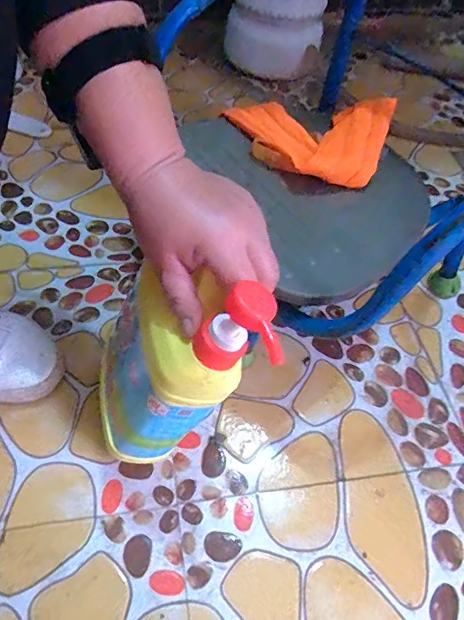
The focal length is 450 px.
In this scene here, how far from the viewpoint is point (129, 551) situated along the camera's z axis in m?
0.391

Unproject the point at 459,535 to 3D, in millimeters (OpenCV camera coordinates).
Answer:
(204, 203, 425)

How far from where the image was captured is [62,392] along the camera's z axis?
1.527 feet

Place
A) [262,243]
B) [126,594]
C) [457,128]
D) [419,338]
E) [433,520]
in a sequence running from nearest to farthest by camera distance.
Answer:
[262,243] → [126,594] → [433,520] → [419,338] → [457,128]

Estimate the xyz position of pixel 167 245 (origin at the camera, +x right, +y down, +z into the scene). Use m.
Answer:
(-0.042, -0.042, 0.288)

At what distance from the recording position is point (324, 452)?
18.09 inches

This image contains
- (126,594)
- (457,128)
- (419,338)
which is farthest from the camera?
(457,128)

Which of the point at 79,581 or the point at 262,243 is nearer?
the point at 262,243

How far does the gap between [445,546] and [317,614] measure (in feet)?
0.433

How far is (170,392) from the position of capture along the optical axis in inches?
11.99

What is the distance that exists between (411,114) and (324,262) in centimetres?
61.6

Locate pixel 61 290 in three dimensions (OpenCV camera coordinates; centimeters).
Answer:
(-20.9, -2.5, 54.2)

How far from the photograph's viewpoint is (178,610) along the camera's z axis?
0.370 m

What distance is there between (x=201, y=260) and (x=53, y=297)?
1.036 ft

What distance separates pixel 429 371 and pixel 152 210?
38.2 centimetres

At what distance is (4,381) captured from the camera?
17.09 inches

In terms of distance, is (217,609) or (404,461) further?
(404,461)

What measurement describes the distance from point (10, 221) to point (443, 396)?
0.579 m

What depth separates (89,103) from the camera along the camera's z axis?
28.5 centimetres

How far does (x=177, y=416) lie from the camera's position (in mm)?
331

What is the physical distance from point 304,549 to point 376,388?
0.609 ft

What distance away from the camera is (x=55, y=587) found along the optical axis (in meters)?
0.368
